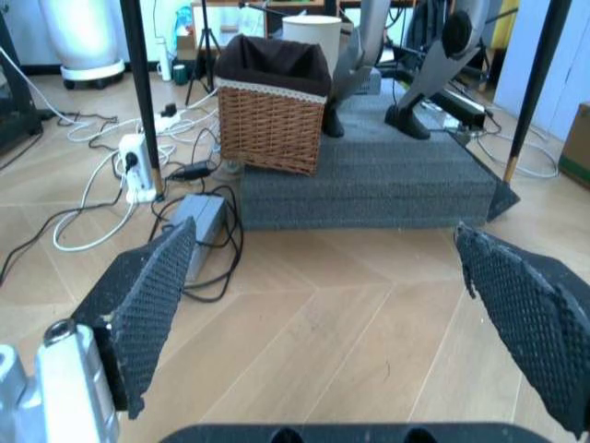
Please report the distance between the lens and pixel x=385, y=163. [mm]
961mm
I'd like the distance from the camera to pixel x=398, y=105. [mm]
1166mm
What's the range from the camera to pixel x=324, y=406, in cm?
54.5cm
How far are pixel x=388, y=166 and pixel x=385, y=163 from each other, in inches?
0.7in
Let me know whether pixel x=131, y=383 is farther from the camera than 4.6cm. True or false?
True
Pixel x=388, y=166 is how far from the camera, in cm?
94.7cm
